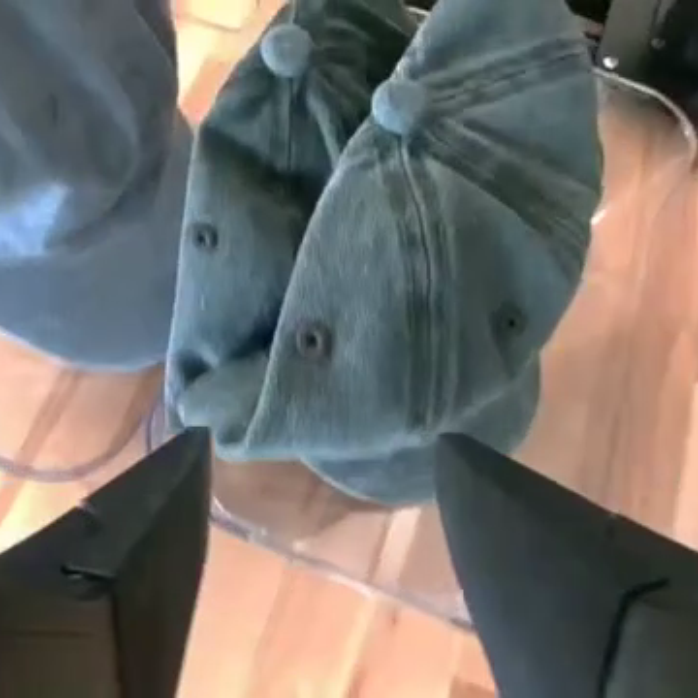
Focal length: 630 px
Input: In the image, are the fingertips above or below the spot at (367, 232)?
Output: below
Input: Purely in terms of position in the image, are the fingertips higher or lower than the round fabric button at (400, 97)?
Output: lower
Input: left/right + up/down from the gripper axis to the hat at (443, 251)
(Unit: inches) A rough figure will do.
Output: right 1 in, up 1 in
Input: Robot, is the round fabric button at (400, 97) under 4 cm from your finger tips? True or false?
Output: false
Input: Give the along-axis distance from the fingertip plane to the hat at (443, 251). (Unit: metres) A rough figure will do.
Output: approximately 0.05 m
